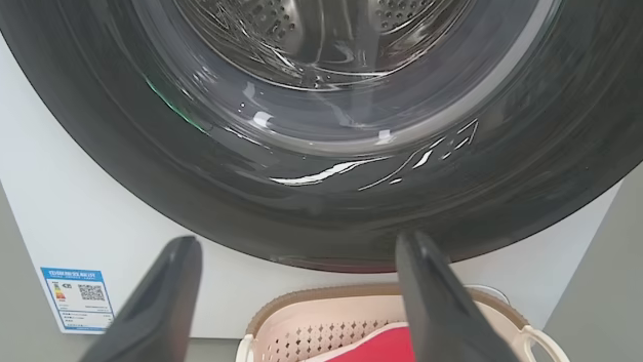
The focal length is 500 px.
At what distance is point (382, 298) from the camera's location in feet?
1.730

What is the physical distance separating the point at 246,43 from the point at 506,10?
0.670 feet

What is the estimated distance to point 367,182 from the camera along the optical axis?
42.7 cm

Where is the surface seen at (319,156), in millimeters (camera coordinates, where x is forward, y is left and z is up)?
(429, 3, 22)

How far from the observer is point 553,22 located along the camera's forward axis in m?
0.365

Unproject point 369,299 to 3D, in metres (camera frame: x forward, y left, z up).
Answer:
(0.526, -0.049, -0.122)

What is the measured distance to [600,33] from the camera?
0.348 metres

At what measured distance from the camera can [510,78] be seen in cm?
39.4

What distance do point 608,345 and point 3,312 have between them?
754 millimetres

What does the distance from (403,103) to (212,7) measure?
17.5cm

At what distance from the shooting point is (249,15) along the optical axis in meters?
0.398

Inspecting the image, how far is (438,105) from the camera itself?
16.53 inches

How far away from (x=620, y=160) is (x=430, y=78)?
154 mm

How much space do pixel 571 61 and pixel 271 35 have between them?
229 mm

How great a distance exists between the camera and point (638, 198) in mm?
925

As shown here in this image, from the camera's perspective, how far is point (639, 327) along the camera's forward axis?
68.4 centimetres

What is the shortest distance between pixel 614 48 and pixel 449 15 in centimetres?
11.9

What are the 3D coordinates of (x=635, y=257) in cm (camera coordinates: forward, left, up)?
(79.7, -48.5, -11.9)
